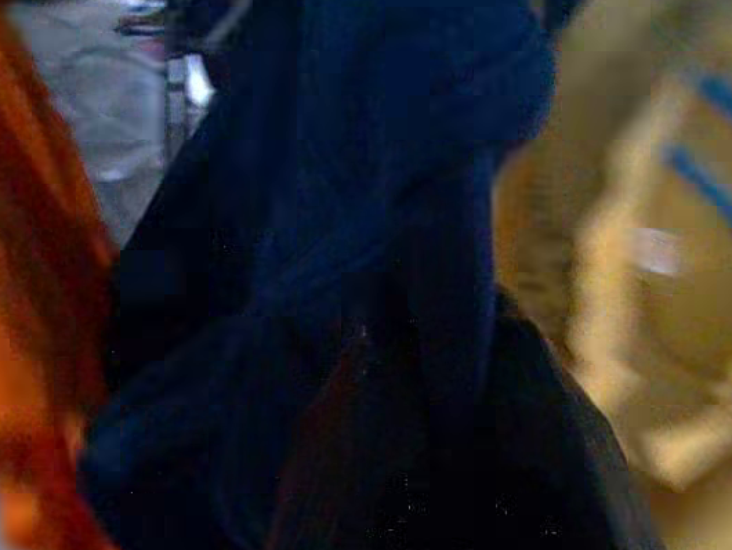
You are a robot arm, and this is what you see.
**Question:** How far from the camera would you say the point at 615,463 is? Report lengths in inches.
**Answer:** Around 2.5 inches.

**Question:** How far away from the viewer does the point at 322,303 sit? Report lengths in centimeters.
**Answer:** Around 10.7 centimeters.

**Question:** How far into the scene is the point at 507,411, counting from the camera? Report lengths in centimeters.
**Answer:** Roughly 6.4 centimeters.

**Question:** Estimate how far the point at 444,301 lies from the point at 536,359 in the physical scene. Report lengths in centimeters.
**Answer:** They're about 1.3 centimeters apart.

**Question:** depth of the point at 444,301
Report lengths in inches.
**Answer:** I'd estimate 2.7 inches.

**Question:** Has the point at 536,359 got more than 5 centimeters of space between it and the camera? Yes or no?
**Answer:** Yes

